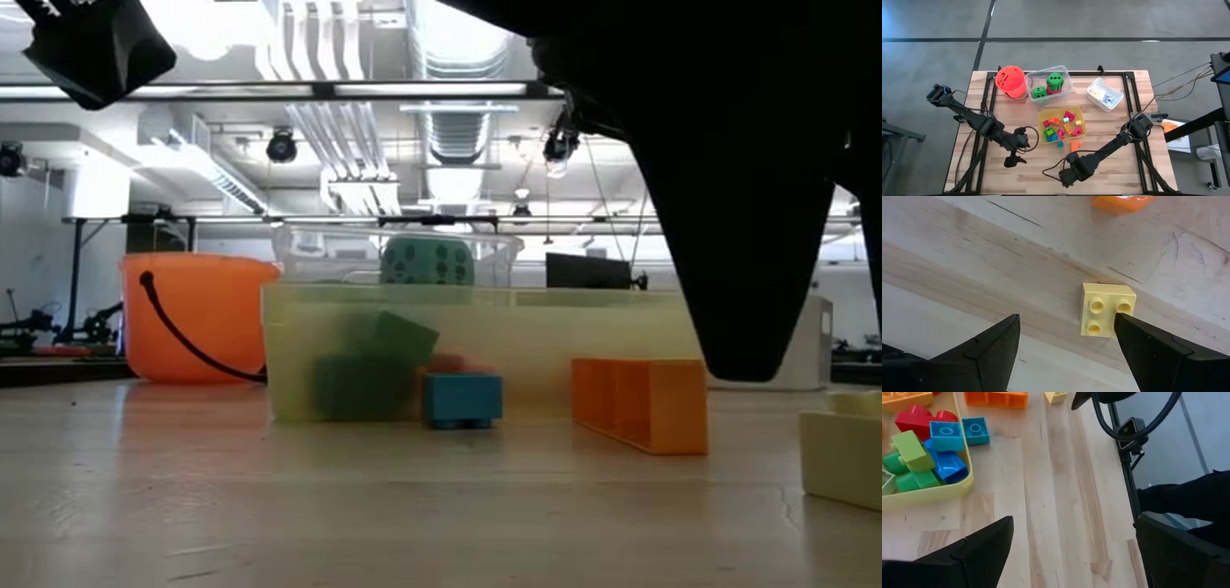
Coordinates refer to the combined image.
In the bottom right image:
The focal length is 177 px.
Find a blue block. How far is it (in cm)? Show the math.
Pixel: (975, 430)
Edges: (973, 417), (979, 444)
Size in pixels = sqrt((979 - 973)^2 + (444 - 417)^2) = 28 px
Actual size: about 3.9 cm
Depth = focal length * actual size / size in pixels = 177 * 3.9 / 28 = 24.7 cm
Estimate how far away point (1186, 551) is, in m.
0.067
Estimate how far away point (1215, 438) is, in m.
1.872
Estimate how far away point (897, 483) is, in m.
0.198
